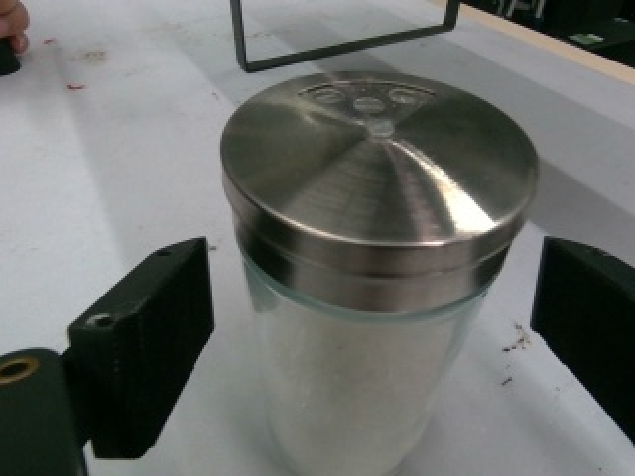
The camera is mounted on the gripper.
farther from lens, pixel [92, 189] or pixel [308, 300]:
pixel [92, 189]
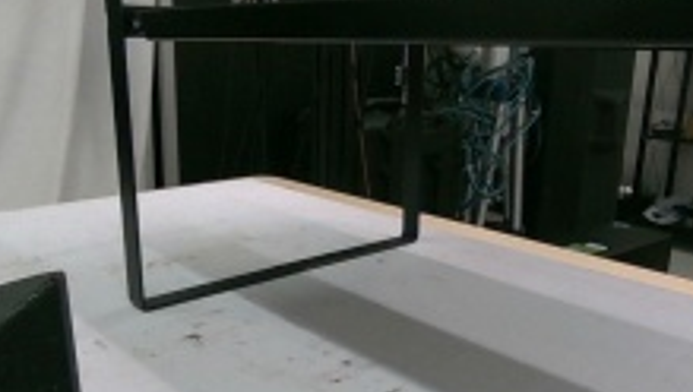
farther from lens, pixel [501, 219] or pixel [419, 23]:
pixel [501, 219]
